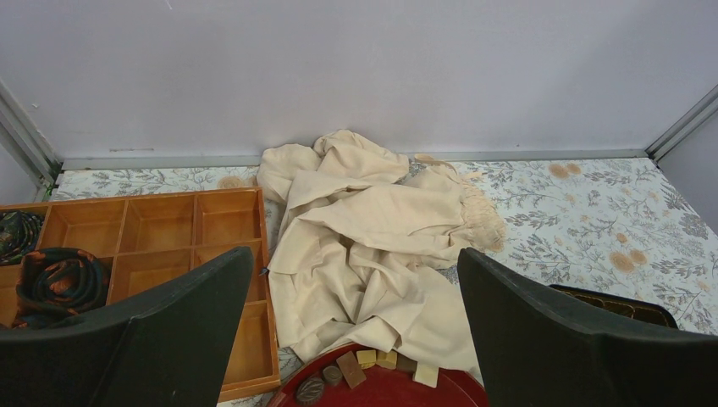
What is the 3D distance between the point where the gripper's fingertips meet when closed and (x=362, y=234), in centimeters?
31.9

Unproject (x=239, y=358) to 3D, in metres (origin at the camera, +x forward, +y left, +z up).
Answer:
(0.412, 0.139, -0.171)

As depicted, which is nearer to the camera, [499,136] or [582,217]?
[582,217]

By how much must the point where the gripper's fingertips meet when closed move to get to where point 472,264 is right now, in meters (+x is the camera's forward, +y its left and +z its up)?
(-0.018, -0.042, -0.002)

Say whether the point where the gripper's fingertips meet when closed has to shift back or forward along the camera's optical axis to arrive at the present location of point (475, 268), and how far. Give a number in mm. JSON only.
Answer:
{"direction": "back", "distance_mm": 21}

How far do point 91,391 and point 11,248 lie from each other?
1.558 feet

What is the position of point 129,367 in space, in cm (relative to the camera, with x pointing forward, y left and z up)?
(7.0, 4.5, -3.1)

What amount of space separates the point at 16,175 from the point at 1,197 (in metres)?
0.038

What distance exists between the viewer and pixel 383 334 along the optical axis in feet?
1.294

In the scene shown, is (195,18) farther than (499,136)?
No

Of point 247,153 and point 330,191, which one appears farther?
point 247,153

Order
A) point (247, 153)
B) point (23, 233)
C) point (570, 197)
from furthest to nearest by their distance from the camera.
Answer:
point (570, 197) → point (247, 153) → point (23, 233)

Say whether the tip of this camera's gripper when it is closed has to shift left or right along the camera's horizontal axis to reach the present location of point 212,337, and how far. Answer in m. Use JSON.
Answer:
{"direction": "left", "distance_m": 0.043}

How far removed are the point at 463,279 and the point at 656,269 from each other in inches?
25.44

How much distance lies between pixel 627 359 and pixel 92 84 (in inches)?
23.72

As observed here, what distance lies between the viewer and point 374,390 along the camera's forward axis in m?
0.413

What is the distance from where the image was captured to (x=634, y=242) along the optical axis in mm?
628

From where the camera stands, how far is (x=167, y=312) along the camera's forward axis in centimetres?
8.4

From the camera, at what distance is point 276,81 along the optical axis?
518 millimetres

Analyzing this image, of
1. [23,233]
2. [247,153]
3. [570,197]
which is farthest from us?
[570,197]

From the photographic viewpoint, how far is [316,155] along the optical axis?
1.989 feet

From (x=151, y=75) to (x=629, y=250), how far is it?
2.581 feet

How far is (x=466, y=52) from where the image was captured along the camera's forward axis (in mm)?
533

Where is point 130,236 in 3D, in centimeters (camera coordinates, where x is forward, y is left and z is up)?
(45.9, 29.3, -3.8)

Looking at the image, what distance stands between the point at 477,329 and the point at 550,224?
0.573 m

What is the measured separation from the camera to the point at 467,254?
0.138 m

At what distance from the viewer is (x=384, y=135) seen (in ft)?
2.103
